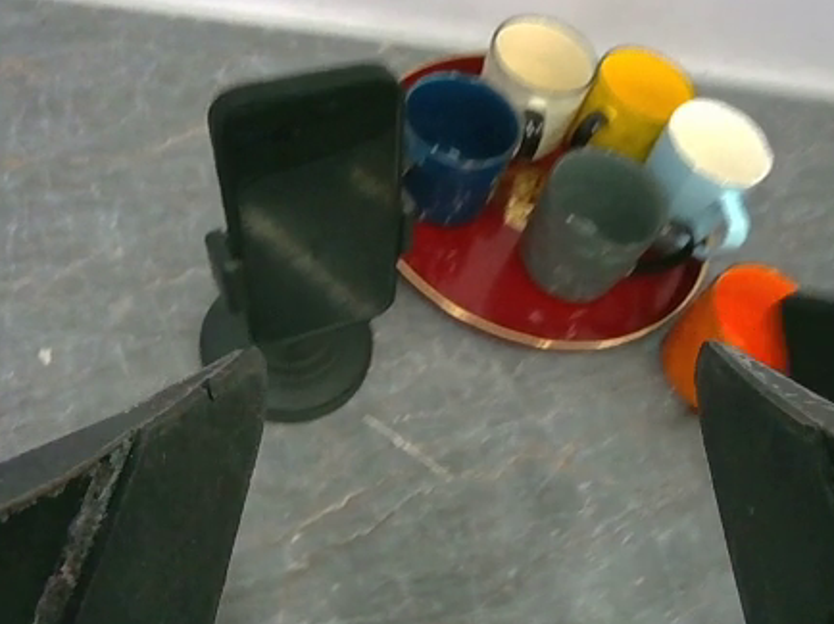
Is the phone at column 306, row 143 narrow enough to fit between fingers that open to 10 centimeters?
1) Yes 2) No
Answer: 1) Yes
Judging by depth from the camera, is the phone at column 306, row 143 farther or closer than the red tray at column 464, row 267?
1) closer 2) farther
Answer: 1) closer
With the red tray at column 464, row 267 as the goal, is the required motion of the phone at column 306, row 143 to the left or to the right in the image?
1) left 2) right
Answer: 2) right
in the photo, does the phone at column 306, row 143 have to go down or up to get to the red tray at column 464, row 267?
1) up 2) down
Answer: 2) down
